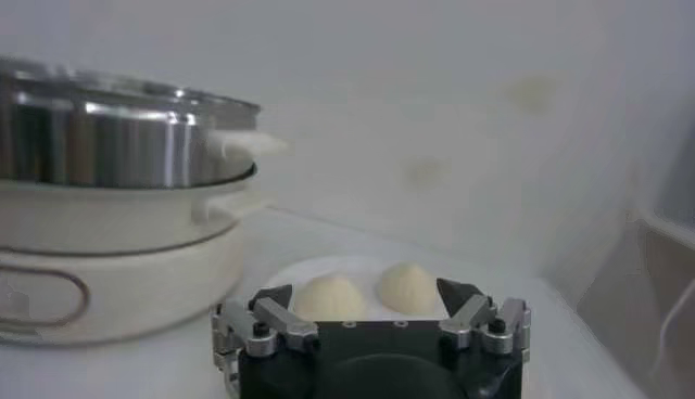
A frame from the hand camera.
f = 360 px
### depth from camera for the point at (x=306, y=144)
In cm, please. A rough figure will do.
About 70 centimeters.

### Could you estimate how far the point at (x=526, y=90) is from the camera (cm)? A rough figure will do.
About 61 centimeters.

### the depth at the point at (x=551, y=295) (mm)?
About 627 millimeters.

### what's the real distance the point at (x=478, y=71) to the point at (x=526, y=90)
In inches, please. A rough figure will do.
About 3 inches.

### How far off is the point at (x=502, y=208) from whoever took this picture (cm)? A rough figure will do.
About 65 centimeters.

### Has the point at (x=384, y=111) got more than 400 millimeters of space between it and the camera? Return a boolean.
True

